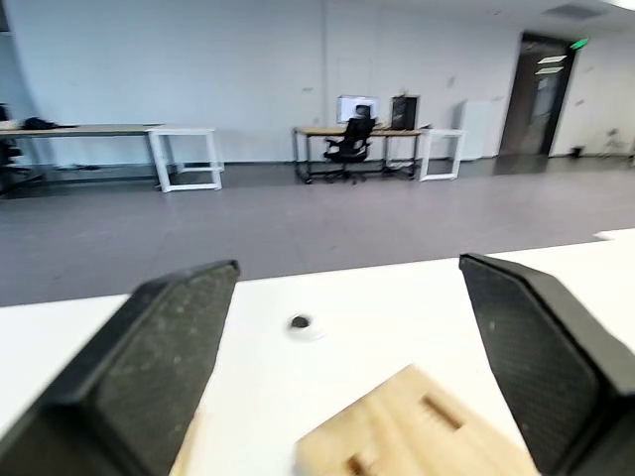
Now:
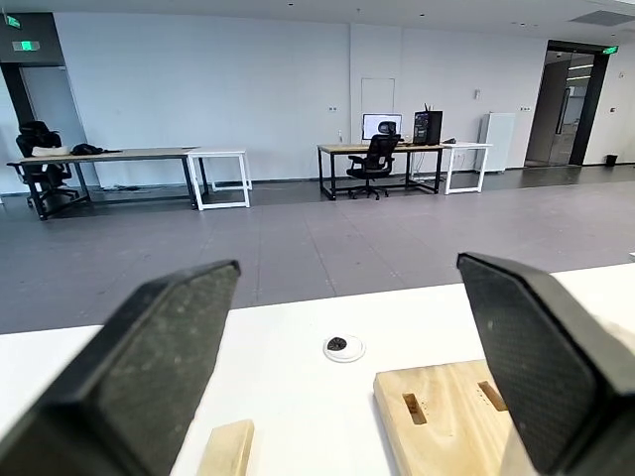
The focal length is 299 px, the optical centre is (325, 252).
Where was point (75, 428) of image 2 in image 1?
on the gripper
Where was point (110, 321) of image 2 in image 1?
on the gripper
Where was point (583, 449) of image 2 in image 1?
on the gripper
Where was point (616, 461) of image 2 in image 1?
on the gripper
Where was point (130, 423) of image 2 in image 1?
on the gripper
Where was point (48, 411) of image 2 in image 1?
on the gripper
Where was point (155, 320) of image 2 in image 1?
on the gripper
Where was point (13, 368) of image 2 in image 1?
out of view
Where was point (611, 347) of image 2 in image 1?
on the gripper
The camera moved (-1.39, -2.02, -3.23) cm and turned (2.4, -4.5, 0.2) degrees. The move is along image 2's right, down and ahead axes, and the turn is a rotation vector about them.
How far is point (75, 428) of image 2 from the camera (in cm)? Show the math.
In image 1: it moves with the camera, so can't triangulate
Depth ~ 4.6 cm
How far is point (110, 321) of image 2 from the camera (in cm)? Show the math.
In image 1: it moves with the camera, so can't triangulate
Depth ~ 5.8 cm
